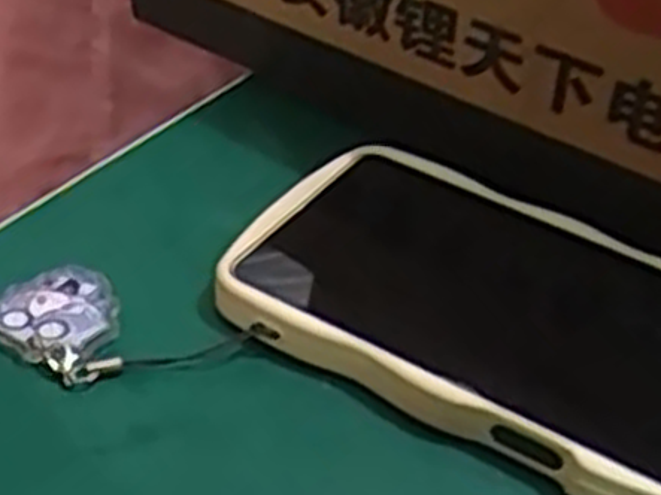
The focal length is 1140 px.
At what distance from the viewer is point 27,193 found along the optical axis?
59.9 centimetres

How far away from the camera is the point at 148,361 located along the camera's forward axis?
268 mm

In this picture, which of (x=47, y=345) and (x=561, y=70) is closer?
(x=47, y=345)

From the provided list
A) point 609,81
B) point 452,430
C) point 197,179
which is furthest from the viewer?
point 197,179

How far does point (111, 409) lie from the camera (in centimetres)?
26.0

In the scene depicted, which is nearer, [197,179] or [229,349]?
[229,349]

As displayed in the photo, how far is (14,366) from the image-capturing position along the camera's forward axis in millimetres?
265

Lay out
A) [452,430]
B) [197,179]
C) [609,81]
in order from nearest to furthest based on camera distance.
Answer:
[452,430] < [609,81] < [197,179]

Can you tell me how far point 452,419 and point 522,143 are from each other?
0.097 metres

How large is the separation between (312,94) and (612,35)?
0.333 ft

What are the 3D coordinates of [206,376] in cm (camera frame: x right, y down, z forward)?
(-3.0, 3.1, 26.9)

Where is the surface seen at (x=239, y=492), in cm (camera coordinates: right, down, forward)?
(-2.0, 5.3, 24.3)

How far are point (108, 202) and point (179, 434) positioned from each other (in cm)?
8.5

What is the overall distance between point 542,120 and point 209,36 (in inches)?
4.77

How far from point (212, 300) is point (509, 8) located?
0.351 feet

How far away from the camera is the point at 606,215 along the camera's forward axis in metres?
0.306

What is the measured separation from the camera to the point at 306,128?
1.164 feet

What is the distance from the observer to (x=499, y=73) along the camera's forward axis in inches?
12.42

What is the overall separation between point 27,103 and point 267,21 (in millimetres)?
241

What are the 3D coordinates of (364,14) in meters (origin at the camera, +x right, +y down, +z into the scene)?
(0.010, -0.067, 0.332)

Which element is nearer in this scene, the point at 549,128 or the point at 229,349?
the point at 229,349

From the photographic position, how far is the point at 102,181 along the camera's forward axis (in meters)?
0.321

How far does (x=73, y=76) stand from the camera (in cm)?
54.0
